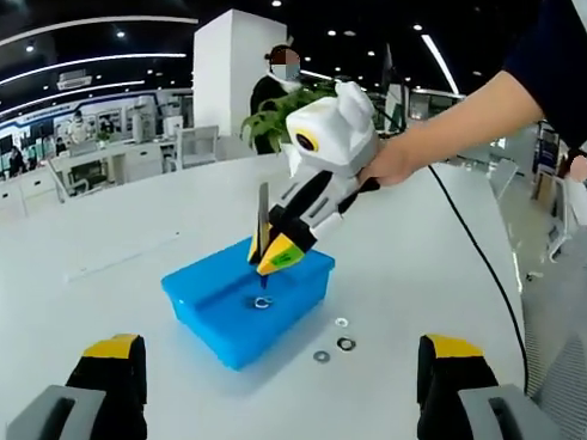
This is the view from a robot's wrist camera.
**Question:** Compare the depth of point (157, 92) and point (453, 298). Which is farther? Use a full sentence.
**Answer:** Depth comparison of point (157, 92) and point (453, 298): the farther is point (157, 92).

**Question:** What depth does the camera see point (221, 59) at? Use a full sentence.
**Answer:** From the viewpoint of this photo, point (221, 59) is 2.727 m away.

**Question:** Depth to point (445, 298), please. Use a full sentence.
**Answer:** Along the camera's viewing axis, point (445, 298) is 0.292 m out.

